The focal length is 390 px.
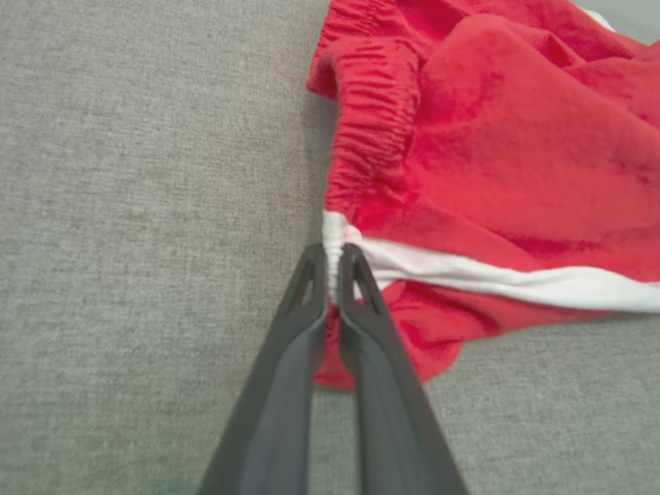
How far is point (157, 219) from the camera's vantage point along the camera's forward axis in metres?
0.111

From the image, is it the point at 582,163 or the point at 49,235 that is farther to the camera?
the point at 582,163

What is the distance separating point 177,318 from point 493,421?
0.322 ft

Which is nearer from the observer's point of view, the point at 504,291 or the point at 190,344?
the point at 190,344

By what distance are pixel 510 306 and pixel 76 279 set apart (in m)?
0.126

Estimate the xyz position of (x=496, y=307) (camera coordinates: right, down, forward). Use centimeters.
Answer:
(5.2, 1.9, 12.2)

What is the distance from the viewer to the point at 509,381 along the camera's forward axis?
0.127m

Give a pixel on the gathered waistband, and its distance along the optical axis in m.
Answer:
(369,120), 0.106 m

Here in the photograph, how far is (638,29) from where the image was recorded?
13.84 inches

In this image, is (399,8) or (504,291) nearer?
(504,291)

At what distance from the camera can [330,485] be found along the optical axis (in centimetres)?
9.9

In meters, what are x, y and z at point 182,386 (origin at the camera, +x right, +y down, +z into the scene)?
(-0.037, 0.035, 0.097)

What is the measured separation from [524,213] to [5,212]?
15.3 centimetres

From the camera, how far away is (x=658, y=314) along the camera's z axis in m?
0.161

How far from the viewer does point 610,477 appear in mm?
127

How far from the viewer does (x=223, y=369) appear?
3.98 inches

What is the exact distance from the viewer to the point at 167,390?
0.312 ft

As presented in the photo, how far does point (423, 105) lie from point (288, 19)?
88 mm
